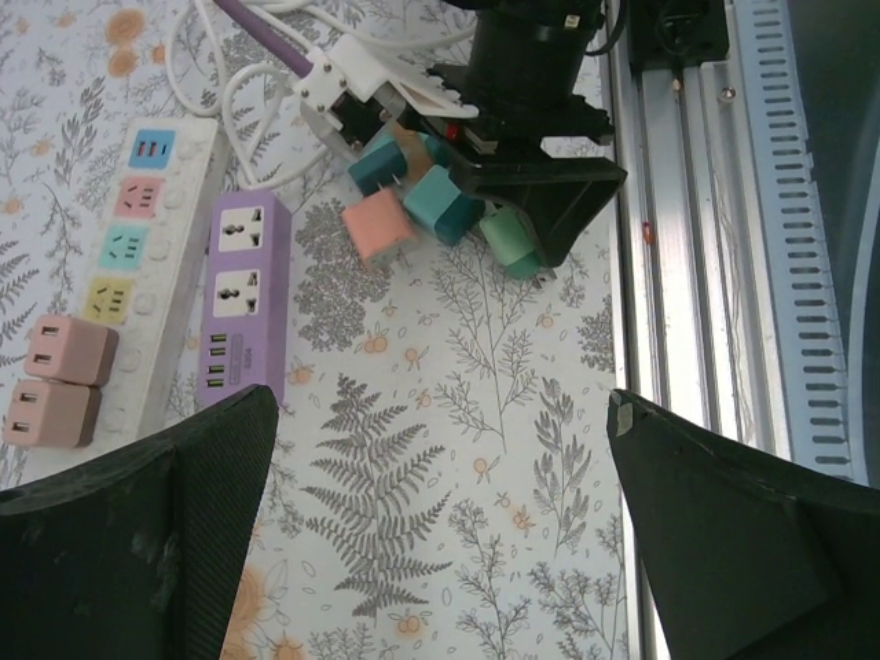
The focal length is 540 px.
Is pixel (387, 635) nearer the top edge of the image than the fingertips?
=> No.
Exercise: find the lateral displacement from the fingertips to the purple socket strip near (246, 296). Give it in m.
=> Left by 0.135 m.
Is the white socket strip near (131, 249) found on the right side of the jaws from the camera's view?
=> No.
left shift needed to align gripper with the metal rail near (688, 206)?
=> No.
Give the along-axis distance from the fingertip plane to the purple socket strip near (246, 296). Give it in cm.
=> Roughly 17.8 cm.
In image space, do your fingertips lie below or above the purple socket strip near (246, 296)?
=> Below.
